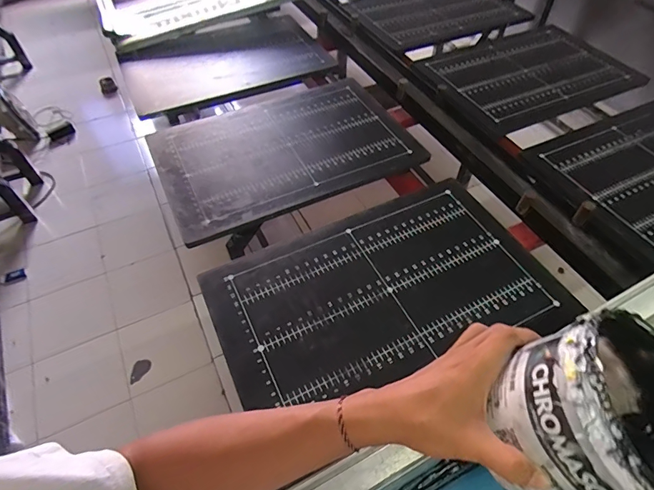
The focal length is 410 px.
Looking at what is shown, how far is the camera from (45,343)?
150.5 cm

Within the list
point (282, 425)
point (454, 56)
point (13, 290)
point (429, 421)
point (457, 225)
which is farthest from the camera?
point (13, 290)

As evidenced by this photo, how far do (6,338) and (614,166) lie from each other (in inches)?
80.47

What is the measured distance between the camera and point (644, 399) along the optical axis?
317 millimetres

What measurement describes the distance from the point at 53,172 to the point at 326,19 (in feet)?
6.30

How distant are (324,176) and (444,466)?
0.65 meters

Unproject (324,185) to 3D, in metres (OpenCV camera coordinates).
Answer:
(-0.004, -0.133, 0.901)

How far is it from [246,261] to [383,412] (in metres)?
0.51

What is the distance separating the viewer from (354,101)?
3.487 feet

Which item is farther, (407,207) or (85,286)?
(85,286)

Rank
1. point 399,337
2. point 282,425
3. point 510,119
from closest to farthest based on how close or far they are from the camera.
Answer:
1. point 282,425
2. point 399,337
3. point 510,119

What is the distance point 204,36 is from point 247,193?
2.343 feet

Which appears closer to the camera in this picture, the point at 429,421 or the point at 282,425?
the point at 429,421

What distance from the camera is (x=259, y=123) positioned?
1.03 meters

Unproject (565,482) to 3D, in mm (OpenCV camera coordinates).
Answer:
(160, 160, 268)

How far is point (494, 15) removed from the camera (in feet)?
4.30

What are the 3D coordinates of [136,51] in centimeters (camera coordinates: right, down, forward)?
(-61.8, -62.9, 133.2)

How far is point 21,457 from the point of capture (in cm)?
31.9

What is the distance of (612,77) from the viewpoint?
1.10 metres

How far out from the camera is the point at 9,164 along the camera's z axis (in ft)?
7.01

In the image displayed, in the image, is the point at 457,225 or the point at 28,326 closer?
the point at 457,225

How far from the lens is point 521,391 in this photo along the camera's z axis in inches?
11.41

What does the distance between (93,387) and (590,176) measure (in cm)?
168.5
